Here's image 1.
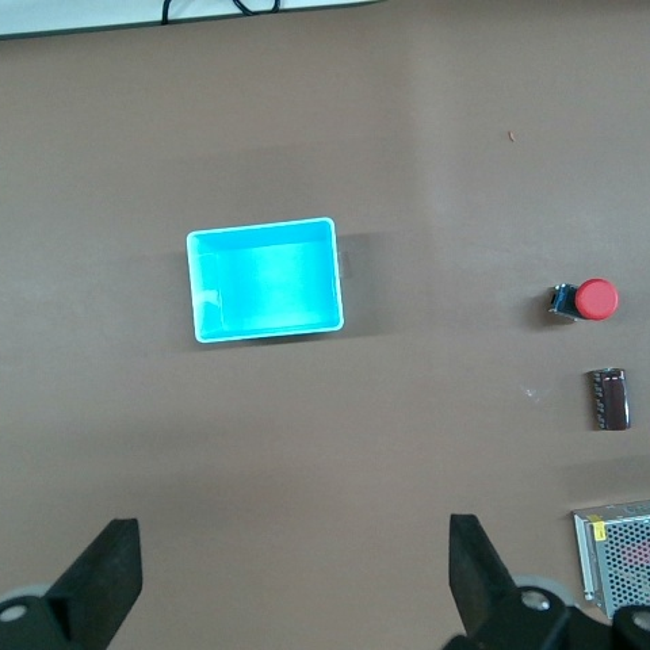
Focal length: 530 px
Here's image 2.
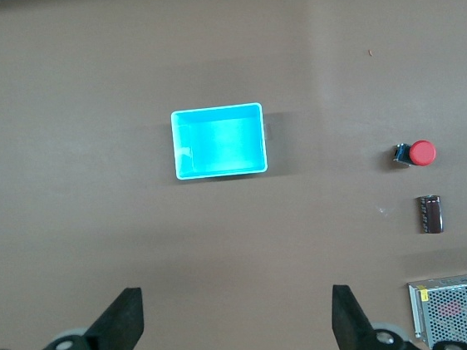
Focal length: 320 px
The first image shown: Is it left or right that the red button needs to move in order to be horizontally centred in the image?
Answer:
left
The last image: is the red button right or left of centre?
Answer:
right
